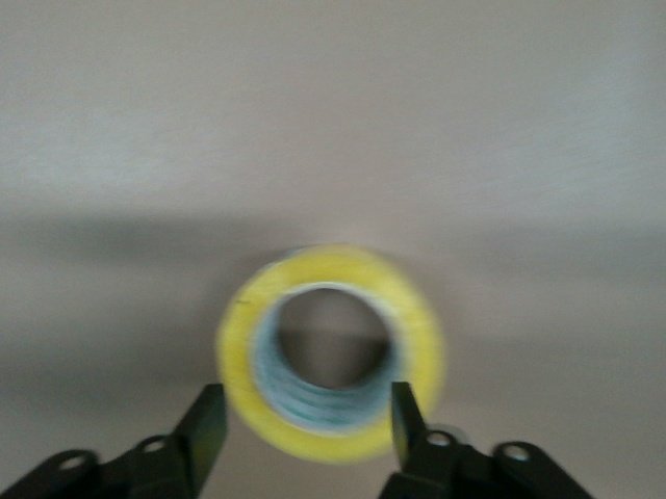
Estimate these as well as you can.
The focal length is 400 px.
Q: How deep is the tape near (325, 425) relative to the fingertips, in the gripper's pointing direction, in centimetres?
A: Around 4.0 centimetres forward.
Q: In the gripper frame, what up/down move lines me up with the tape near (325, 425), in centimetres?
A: It's 3.6 centimetres down in the gripper's frame.
